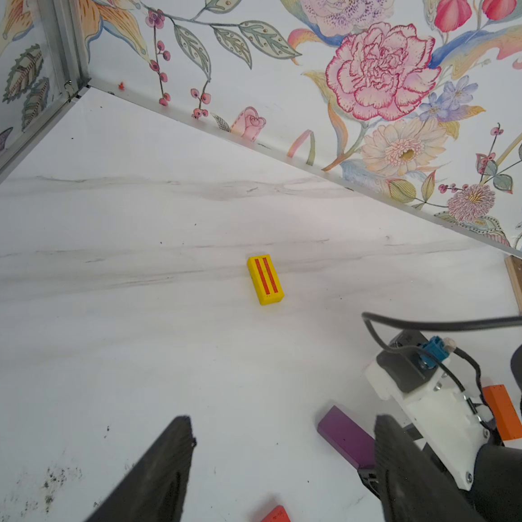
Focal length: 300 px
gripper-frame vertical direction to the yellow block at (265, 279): down
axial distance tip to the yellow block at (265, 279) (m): 0.26
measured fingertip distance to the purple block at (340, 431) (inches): 10
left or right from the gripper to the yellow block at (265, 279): left
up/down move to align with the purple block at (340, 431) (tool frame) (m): down: 0.20
